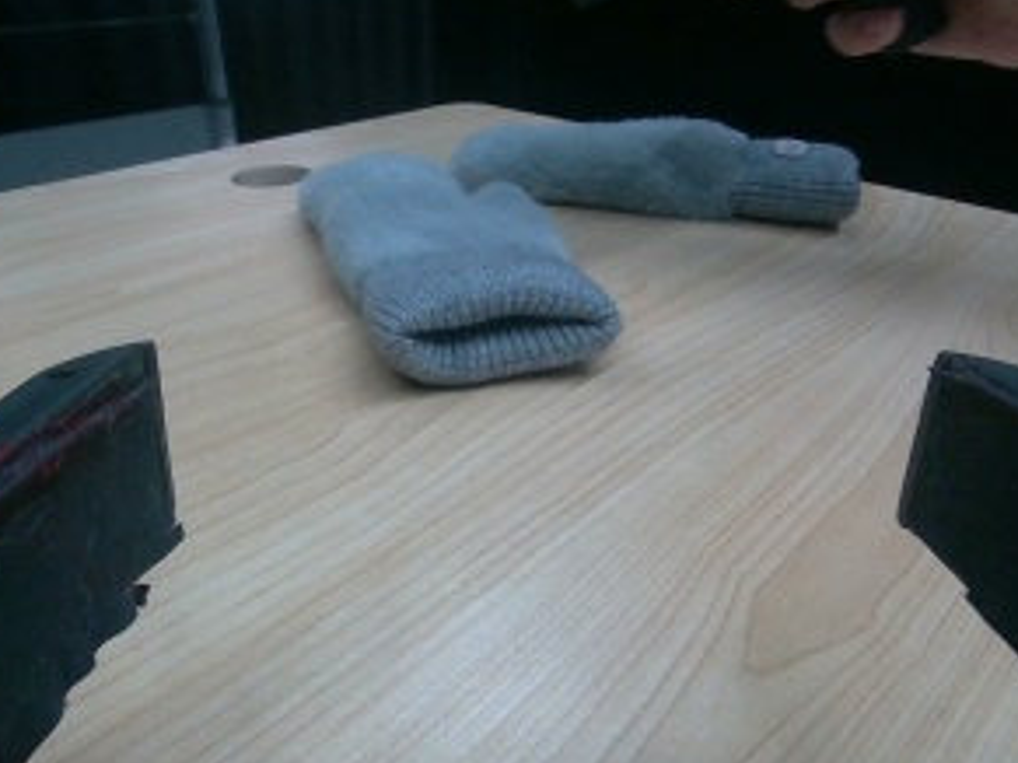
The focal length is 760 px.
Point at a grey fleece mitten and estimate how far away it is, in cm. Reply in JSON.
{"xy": [659, 166], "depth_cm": 39.9}
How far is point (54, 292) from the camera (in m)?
0.33
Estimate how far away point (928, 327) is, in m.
0.29
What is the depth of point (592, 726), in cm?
14.6
